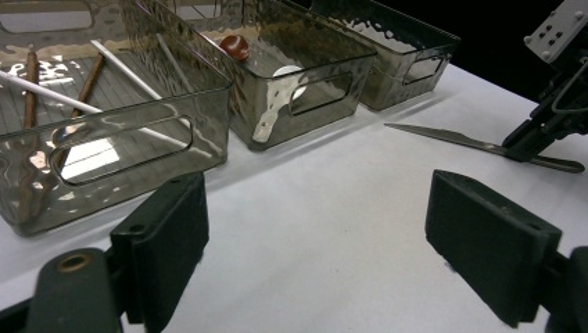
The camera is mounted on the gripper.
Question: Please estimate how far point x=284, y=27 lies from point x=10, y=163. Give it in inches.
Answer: 14.3 inches.

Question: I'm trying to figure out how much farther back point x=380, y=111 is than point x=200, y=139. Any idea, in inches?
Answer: 6.0 inches.

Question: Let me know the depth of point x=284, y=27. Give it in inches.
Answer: 16.9 inches.

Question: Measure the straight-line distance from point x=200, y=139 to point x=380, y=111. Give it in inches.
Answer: 9.5 inches.

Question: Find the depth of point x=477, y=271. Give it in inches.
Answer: 3.1 inches.

